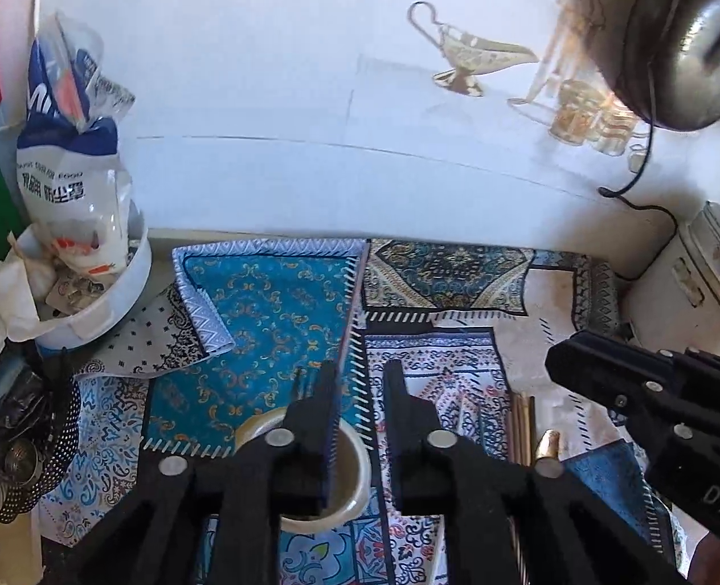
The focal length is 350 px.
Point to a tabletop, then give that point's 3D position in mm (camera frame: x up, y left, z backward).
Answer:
(547,315), at (-36, -279, -468)

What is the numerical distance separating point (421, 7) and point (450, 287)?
34.5cm

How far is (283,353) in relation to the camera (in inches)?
14.21

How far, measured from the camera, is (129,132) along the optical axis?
0.906ft

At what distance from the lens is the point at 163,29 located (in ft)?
0.672

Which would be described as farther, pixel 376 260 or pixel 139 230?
pixel 376 260

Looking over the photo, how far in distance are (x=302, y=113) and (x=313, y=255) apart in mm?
171

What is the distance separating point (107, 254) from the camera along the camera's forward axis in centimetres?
24.6

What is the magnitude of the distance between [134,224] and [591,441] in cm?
58.1

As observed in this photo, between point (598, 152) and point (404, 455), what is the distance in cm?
42.8

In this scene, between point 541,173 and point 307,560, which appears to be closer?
point 307,560

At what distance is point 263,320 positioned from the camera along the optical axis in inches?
15.02

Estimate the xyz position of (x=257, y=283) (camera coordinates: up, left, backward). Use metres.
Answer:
(0.011, 0.124, -0.411)

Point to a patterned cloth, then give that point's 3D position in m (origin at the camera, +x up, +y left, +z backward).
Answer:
(274, 315), at (-0.027, 0.097, -0.388)

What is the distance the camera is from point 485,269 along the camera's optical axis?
452mm

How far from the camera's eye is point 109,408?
0.275 m

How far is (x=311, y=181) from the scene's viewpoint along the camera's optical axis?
1.164ft

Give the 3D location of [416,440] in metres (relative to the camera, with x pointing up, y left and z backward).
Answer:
(-0.036, -0.014, -0.079)

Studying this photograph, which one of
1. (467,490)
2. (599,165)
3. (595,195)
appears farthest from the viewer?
(595,195)
